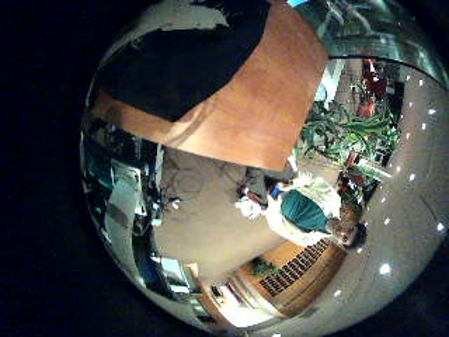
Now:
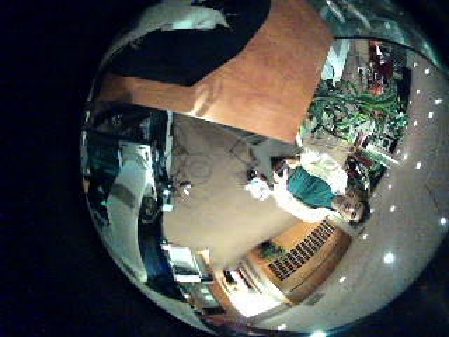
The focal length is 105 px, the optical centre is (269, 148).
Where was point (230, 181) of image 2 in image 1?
[220, 198]
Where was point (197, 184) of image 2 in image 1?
[186, 199]
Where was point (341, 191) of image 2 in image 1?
[335, 214]
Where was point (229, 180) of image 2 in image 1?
[219, 197]
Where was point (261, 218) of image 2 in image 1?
[252, 235]
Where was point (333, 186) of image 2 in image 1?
[326, 209]
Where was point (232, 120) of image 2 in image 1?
[220, 153]
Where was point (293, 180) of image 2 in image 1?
[286, 203]
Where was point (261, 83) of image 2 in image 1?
[250, 116]
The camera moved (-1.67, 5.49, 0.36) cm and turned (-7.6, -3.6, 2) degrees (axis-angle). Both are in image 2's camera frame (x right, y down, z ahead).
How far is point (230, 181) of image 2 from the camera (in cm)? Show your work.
In image 1: (220, 198)
Lens distortion: too large to triangulate
Estimated depth: about 127.8 cm
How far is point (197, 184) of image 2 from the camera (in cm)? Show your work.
In image 1: (186, 199)
Lens distortion: too large to triangulate
Estimated depth: about 101.8 cm
